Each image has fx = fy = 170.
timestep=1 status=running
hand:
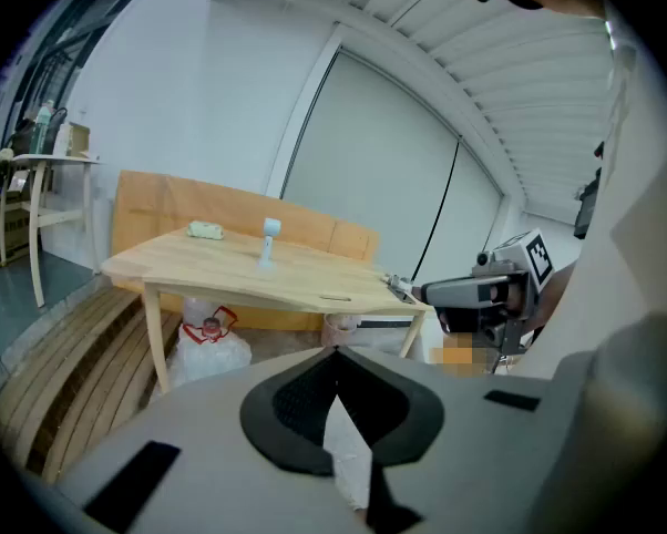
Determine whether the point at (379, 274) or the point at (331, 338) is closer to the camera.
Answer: The point at (379, 274).
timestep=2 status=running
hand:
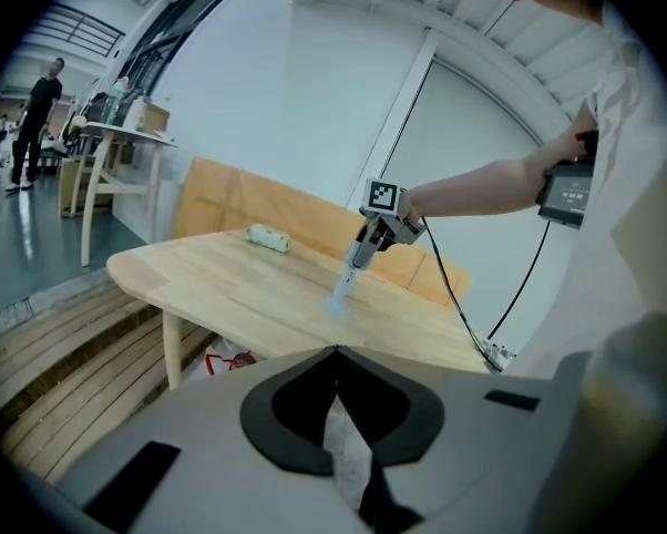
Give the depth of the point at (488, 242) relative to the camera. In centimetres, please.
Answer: 107.1 cm.
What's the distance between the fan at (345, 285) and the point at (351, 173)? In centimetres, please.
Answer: 75.1 cm.
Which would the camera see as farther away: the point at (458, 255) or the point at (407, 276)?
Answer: The point at (458, 255).
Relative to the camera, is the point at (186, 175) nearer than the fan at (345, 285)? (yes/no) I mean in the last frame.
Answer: No.
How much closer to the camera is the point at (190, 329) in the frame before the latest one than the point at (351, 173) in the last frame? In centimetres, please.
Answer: 40.5 cm.
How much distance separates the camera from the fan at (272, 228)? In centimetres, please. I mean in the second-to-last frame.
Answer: 56.0 cm.
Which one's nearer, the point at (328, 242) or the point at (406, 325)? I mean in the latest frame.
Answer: The point at (406, 325).
